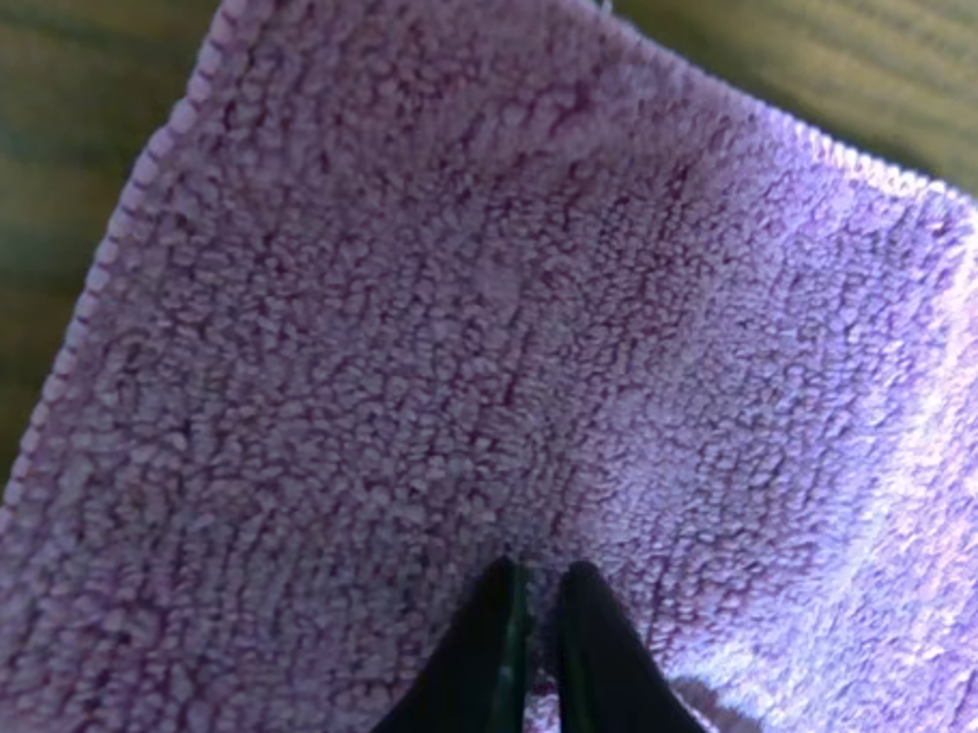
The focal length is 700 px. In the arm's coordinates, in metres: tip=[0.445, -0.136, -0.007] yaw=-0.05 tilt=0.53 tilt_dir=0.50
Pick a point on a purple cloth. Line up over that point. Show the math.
Purple cloth: at (514, 306)
Where the gripper would land: (527, 594)
Error right in the image ≈ -0.002 m
Error up in the image ≈ 0.040 m
Image right, in the arm's axes = (cos(yaw), sin(yaw)) = (cos(-0.05), sin(-0.05)) = (0.999, -0.050)
Image up, in the arm's axes = (-sin(yaw), cos(yaw)) = (0.050, 0.999)
Move = error right * image right + error up * image up = -0.002 * (0.999, -0.050) + 0.040 * (0.050, 0.999) = (0.000, 0.040) m
Goal = tip + move = (0.445, -0.136) + (0.000, 0.040) = (0.445, -0.096) m
Length of the move = sqrt(0.000^2 + 0.040^2) = 0.040 m
Already lined up (within 0.02 m)? 0.040 >= 0.02, so no
